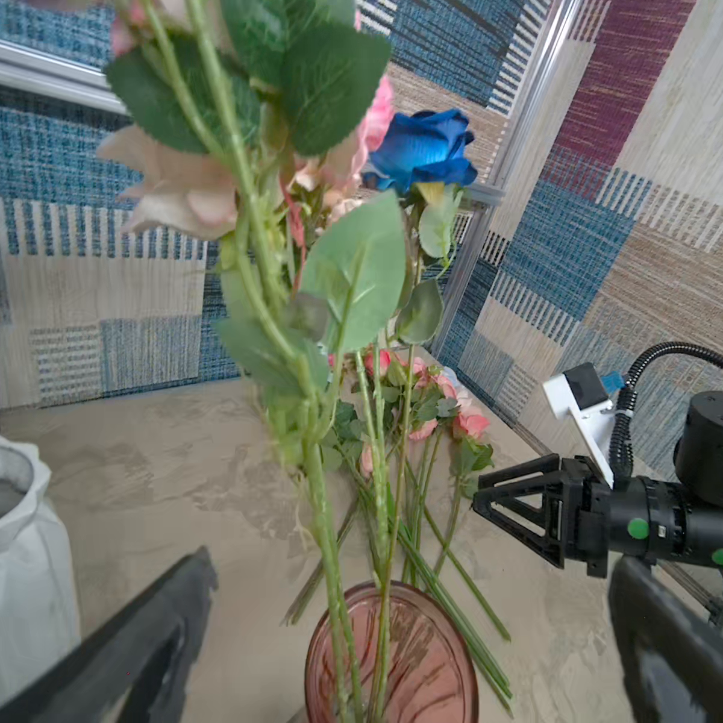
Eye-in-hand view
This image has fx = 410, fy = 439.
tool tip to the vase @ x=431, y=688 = 21 centimetres.
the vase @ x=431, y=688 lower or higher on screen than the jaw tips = Lower.
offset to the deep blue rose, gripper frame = 1 centimetre right, 8 centimetres up and 18 centimetres forward.
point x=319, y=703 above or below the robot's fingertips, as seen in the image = Below.
